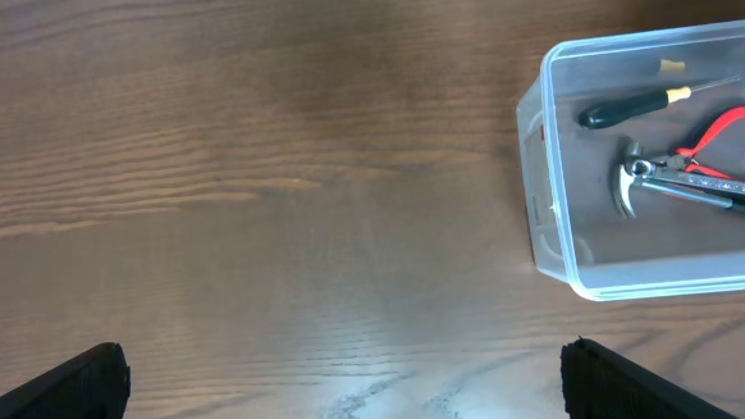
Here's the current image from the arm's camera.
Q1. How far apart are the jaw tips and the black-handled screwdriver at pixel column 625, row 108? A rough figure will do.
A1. That's about 0.38 m.

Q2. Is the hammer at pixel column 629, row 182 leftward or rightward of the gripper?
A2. right

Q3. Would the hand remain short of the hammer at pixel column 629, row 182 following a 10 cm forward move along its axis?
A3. yes

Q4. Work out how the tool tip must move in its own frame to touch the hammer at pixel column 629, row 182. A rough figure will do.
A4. Move the gripper 0.24 m right, 0.07 m down and 0.28 m forward.

